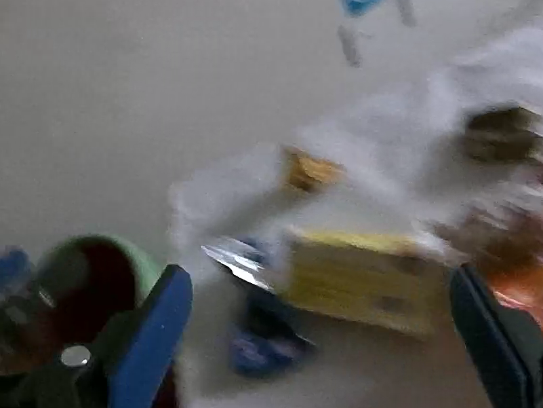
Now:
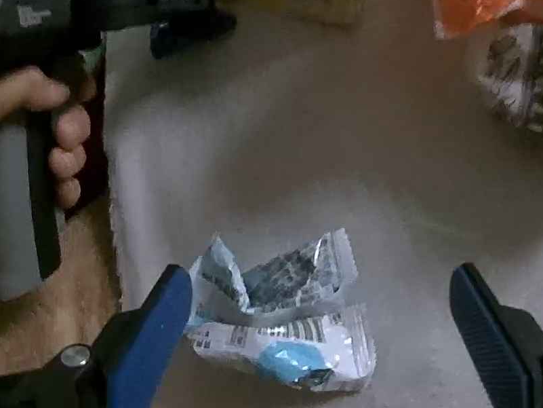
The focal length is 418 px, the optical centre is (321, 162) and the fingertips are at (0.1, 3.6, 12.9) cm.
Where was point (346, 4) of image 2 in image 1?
[416, 319]
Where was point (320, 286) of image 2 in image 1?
out of view
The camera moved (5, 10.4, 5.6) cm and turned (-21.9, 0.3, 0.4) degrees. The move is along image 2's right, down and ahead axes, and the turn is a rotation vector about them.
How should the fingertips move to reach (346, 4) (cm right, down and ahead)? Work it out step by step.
Same point in image 1: (416, 319)
Lens distortion: too large to triangulate
Estimated depth ≈ 22.6 cm
Right of the camera ≈ 1.4 cm
Down from the camera ≈ -9.0 cm
From the fingertips = (right, down, depth) - fingertips = (1.4, -9.0, 22.6) - (0.1, 3.6, 12.9) = (1.3, -12.6, 9.7) cm
Would the fingertips close on that exact spot? no
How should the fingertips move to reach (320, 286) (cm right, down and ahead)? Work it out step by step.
Same point in image 1: out of view, so can't triangulate
Estimated depth ≈ 18.4 cm
Right of the camera = (x - centre x) · depth / focal length = (320 - 321) · 18.4 / 418 = 0.0 cm
Down from the camera = (y - centre y) · depth / focal length = (286 - 162) · 18.4 / 418 = 5.5 cm
From the fingertips = (right, down, depth) - fingertips = (0.0, 5.5, 18.4) - (0.1, 3.6, 12.9) = (-0.1, 1.9, 5.5) cm
Would the fingertips close on that exact spot? no
